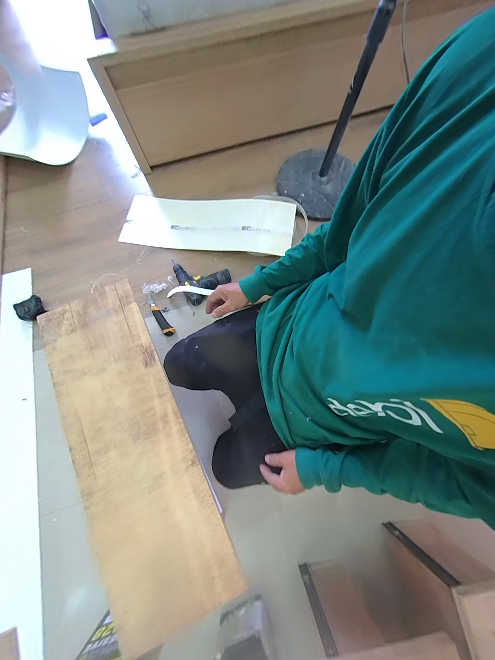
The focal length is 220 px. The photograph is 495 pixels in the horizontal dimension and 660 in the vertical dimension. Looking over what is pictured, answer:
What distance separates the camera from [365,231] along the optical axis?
0.844 feet

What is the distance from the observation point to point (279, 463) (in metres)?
0.451

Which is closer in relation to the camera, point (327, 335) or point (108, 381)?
point (327, 335)

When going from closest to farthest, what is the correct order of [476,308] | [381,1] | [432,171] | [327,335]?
[476,308], [432,171], [327,335], [381,1]

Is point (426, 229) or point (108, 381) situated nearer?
point (426, 229)

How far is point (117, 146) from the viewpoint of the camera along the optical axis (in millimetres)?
1051

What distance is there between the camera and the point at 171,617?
0.384 m

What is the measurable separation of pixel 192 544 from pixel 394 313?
544mm

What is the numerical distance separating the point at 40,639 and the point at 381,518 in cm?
97.6

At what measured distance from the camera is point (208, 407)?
0.734 meters

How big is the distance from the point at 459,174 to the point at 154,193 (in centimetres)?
115.2

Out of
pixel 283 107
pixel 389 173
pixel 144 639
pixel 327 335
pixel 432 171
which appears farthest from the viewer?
pixel 283 107

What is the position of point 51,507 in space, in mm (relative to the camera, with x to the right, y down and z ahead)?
(-601, 546, 662)

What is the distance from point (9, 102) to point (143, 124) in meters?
0.912

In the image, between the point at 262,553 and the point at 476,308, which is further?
the point at 262,553

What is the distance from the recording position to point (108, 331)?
1.747 ft

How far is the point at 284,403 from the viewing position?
17.37 inches

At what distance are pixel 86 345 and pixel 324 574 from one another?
869 millimetres

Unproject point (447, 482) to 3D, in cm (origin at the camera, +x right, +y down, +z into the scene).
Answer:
(26.9, 20.5, 29.0)

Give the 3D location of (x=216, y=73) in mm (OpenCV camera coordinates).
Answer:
(-109, -884, 744)

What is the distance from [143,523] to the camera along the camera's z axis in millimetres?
428

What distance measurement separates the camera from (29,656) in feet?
1.831

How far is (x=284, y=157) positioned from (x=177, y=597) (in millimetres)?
1496
